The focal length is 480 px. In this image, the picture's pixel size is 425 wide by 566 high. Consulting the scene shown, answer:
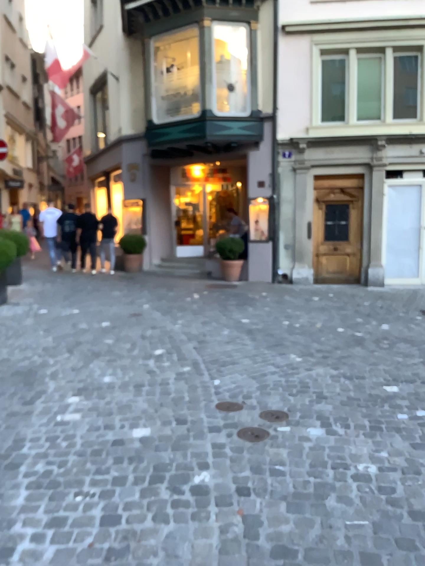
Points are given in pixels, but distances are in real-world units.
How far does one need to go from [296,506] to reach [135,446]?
1.03m

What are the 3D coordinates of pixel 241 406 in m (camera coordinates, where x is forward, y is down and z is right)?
(3.37, 0.92, 0.21)

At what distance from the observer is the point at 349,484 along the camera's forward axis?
7.66ft

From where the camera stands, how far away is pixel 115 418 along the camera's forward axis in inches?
126

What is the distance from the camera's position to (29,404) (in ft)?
11.3

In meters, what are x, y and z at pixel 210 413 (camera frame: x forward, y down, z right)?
(3.26, 0.93, -0.01)

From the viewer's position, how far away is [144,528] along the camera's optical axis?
2.04 meters

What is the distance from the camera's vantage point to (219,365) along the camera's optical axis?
14.5 ft

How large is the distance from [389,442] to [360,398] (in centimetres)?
71

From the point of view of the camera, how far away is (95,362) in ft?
14.8

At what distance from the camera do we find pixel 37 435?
116 inches

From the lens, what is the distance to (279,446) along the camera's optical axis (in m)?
2.75

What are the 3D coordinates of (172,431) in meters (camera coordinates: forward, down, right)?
(2.98, 0.96, -0.24)

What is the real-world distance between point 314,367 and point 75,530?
8.79 ft

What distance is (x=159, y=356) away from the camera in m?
4.71

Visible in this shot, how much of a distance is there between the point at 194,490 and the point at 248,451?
0.49 meters
